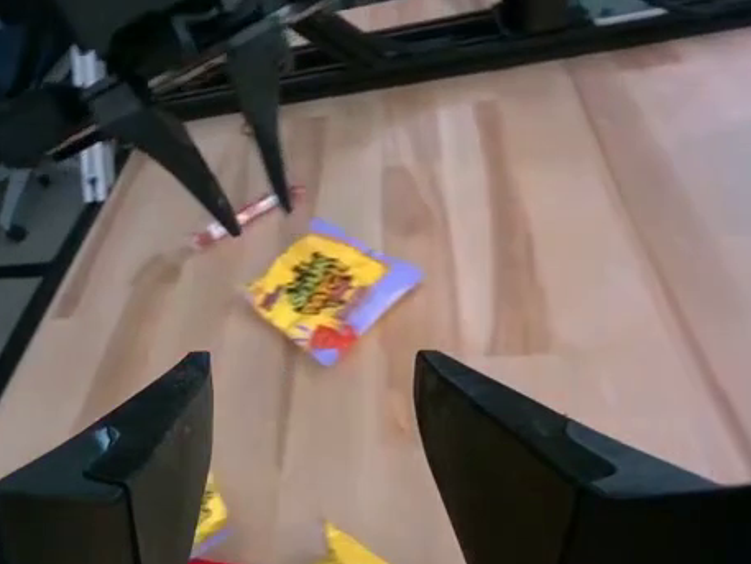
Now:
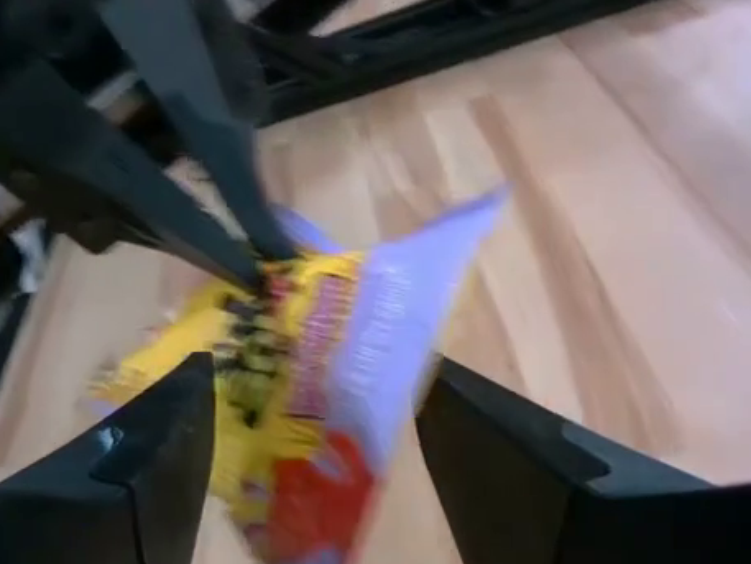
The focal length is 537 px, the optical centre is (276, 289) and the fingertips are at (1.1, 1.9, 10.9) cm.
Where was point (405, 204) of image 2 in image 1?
[407, 174]
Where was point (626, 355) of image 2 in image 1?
[534, 293]
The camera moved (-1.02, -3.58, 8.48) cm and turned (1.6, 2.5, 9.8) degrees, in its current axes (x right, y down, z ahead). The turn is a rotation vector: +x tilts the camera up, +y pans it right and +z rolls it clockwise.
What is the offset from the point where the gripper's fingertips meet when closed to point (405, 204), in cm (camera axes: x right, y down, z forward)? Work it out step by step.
Same point in image 1: (407, 174)
Lens distortion: small
Corrected for the turn = (407, 174) rotated by (-1.6, -2.5, -9.8) degrees = (362, 172)
Shift in x = 362 − 405 = -43 px
Pixels from centre = 362 − 276 = 86 px
Depth = (focal length × move right − pixels from centre × move ahead) / shift = (537 × (-1.02) − 86 × 8.48) / (-43) = (-547.74 − 729.28) / (-43) = -1277.02 / (-43) = 29.7 cm
Right of the camera = (x − centre x) × depth / focal length = (405 − 276) × 29.7 / 537 = 7.1 cm
Down from the camera = (y − centre y) × depth / focal length = (204 − 289) × 29.7 / 537 = -4.7 cm
Offset = (right, down, depth) − fingertips = (7.1, -4.7, 29.7) − (1.1, 1.9, 10.9) = (6.0, -6.6, 18.8) cm
Between the fingers? no
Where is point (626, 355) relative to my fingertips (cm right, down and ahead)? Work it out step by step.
Same point in image 1: (534, 293)
Lens distortion: small
Corrected for the turn = (534, 293) rotated by (-1.6, -2.5, -9.8) degrees = (504, 267)
Shift in x = 504 − 626 = -122 px
Pixels from centre = 504 − 276 = 228 px
Depth = (focal length × move right − pixels from centre × move ahead) / shift = (537 × (-1.02) − 228 × 8.48) / (-122) = (-547.74 − 1933.44) / (-122) = -2481.18 / (-122) = 20.3 cm
Right of the camera ≈ 13.4 cm
Down from the camera ≈ 2.5 cm
Offset = (right, down, depth) − fingertips = (13.4, 2.5, 20.3) − (1.1, 1.9, 10.9) = (12.3, 0.6, 9.4) cm
Between the fingers? no
